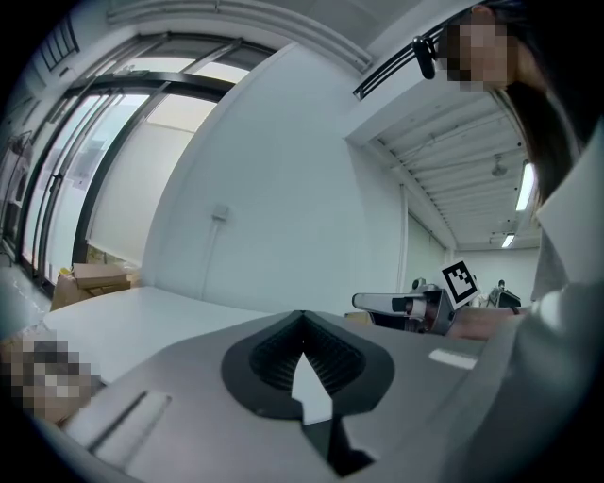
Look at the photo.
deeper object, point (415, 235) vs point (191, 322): point (415, 235)
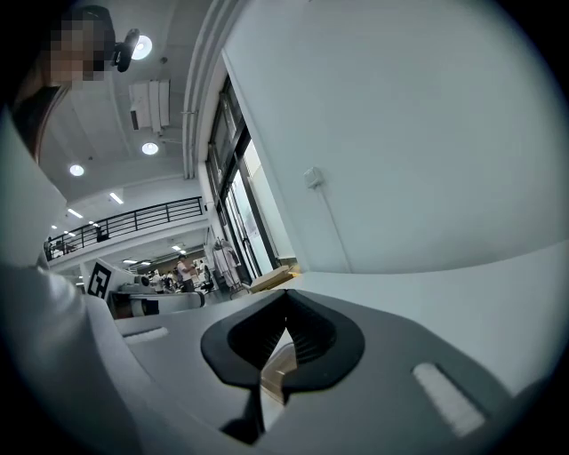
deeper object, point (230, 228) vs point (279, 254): point (230, 228)
